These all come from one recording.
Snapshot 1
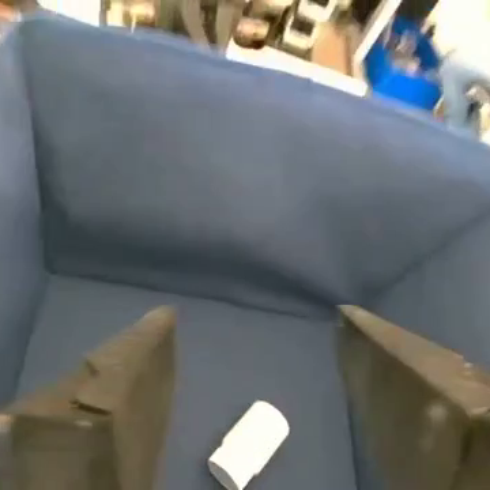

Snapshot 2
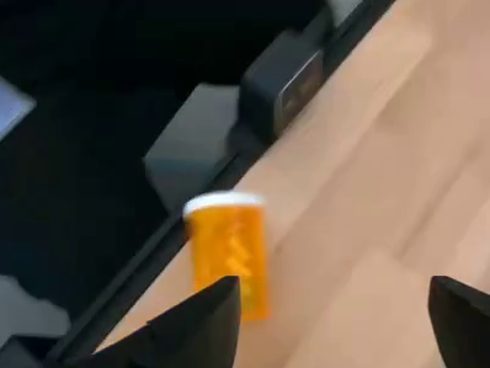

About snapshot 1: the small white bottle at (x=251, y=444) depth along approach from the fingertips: 20.3 centimeters
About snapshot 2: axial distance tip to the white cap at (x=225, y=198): 11.4 centimeters
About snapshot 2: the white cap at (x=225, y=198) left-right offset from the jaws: left by 4.9 centimeters
